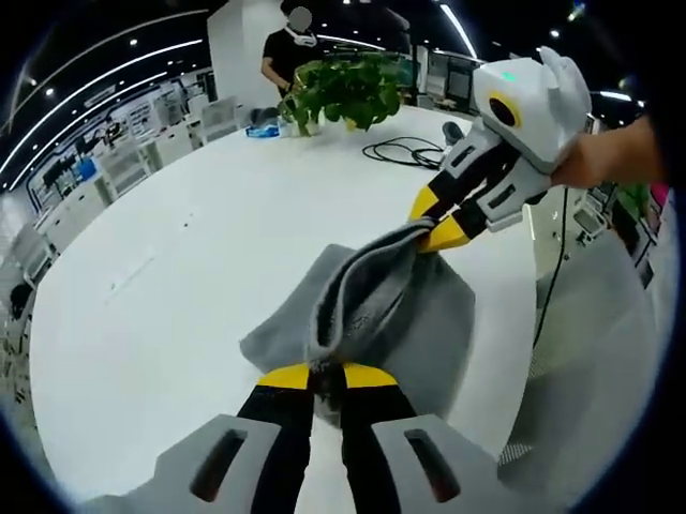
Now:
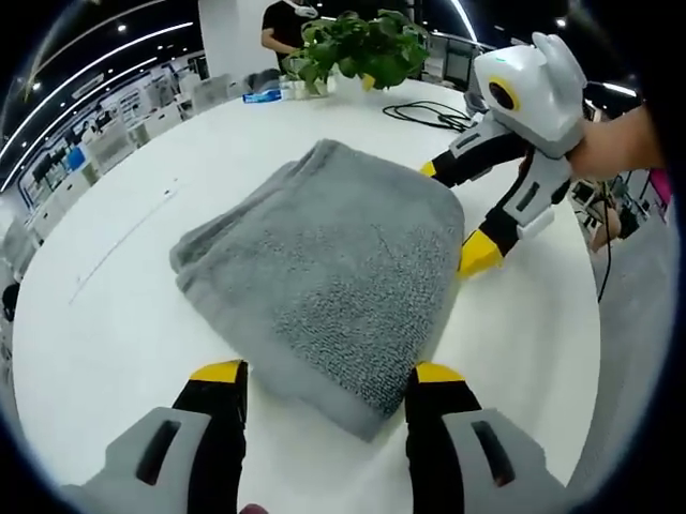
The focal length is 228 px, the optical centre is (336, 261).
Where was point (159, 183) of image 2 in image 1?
[176, 215]
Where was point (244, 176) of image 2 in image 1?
[244, 217]
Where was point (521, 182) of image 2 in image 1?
moved
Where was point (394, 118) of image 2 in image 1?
[372, 158]
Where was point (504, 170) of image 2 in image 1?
hidden
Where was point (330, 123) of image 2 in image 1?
[314, 167]
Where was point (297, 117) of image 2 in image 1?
[289, 159]
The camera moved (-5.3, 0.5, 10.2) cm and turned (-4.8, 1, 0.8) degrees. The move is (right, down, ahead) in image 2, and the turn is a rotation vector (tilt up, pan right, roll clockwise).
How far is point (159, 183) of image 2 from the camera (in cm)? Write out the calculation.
Same point in image 1: (176, 215)
Lens distortion: too large to triangulate
Depth by eye ~ 29.3 cm
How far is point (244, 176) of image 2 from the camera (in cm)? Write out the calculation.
Same point in image 1: (244, 217)
Lens distortion: too large to triangulate
Depth by eye ~ 26.9 cm
